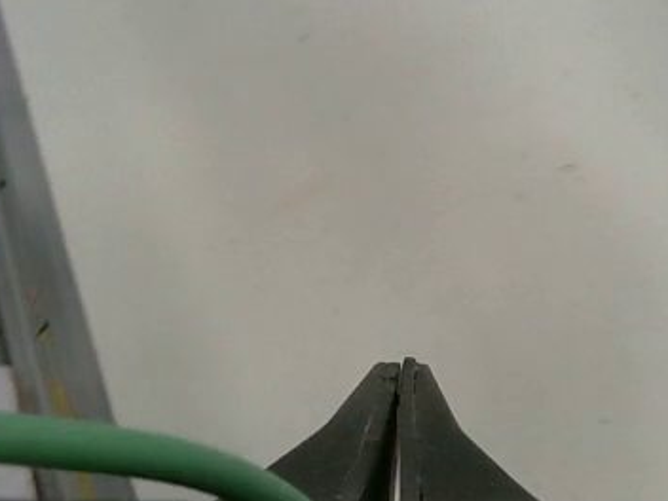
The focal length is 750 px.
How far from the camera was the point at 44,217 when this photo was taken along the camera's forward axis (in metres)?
0.370

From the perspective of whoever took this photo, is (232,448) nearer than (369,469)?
No

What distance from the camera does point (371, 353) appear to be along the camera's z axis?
0.293 m

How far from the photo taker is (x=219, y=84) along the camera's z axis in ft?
1.257

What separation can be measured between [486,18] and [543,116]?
0.067 m

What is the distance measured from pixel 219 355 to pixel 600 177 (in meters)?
0.175

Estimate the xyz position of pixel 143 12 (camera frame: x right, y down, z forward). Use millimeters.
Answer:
(-100, -127, 421)

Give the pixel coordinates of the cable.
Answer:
(107,446)

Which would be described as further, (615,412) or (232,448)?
(232,448)

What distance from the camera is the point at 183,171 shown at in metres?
0.362

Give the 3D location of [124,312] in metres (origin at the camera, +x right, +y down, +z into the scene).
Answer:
(-0.089, 0.027, 0.332)

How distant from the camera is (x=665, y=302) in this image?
272 mm

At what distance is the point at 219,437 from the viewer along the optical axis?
29.3 cm

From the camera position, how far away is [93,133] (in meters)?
0.387

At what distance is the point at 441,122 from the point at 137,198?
14.5cm

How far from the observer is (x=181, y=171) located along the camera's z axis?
0.362 m

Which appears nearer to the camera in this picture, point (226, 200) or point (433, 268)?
point (433, 268)

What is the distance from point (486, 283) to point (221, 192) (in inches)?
5.15
